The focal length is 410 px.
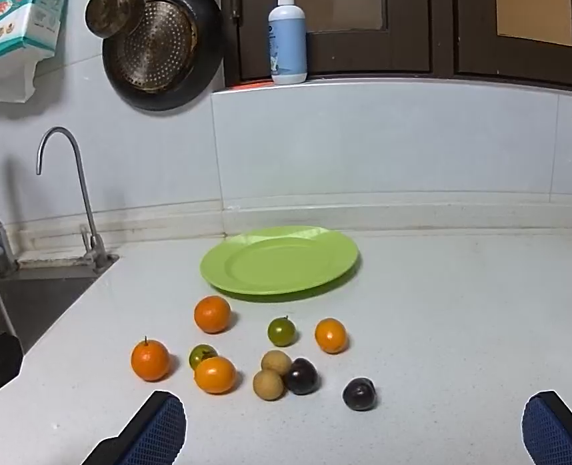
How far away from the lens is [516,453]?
23.2 centimetres

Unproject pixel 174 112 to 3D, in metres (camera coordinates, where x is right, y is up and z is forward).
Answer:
(-0.194, 0.204, 0.665)

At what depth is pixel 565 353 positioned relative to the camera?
32.3 cm

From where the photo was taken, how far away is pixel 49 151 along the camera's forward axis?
72.0cm

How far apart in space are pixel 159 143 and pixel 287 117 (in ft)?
0.747

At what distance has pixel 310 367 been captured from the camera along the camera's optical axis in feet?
1.087

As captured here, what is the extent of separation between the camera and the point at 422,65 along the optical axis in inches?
25.35

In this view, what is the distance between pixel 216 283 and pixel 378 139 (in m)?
0.341

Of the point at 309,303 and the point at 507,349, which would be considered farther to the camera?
the point at 309,303

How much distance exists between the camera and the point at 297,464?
0.857 ft

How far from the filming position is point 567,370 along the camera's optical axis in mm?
300

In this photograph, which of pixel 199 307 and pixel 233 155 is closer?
pixel 199 307

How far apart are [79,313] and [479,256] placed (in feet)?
1.867

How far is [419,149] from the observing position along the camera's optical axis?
63.3 centimetres

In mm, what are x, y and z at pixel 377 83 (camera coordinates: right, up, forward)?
(136, 237, 606)

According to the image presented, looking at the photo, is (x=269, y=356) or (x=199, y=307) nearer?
(x=269, y=356)

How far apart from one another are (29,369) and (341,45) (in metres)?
0.665
